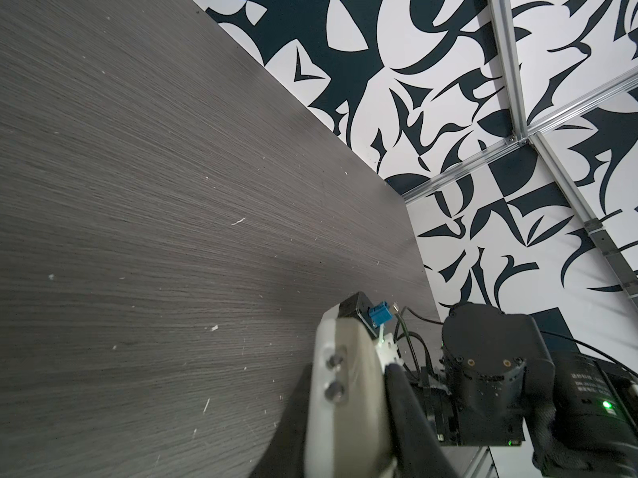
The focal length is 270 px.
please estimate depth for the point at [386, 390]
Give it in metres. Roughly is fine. 0.08 metres from the camera.
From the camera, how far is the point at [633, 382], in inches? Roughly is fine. It's about 7 inches away.
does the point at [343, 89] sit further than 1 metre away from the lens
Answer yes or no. No.
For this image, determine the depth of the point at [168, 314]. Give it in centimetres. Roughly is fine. 24 centimetres or so.
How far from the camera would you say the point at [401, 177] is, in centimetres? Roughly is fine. It's about 90 centimetres away.
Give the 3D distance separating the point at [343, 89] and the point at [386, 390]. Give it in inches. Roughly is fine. They're about 25 inches apart.
